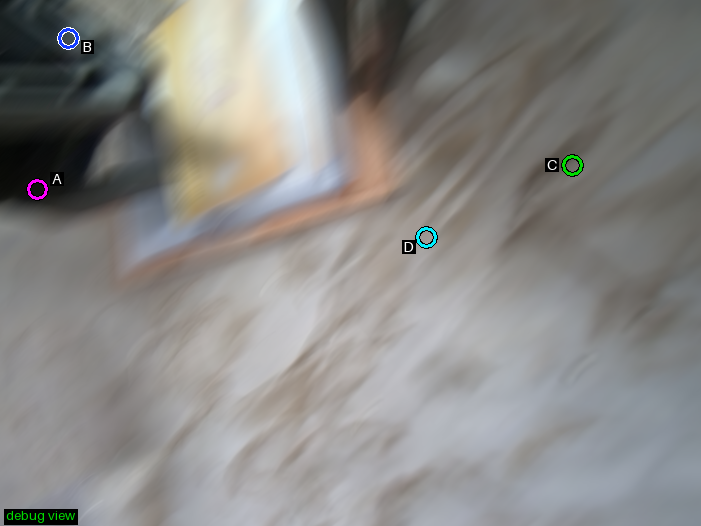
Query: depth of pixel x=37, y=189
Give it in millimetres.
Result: 127 millimeters
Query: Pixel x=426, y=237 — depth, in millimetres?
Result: 90 millimeters
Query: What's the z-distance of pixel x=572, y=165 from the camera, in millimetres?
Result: 70 millimeters
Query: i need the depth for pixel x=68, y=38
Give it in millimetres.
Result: 83 millimeters
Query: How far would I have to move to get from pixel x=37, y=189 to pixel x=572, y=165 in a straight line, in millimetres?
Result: 192 millimeters
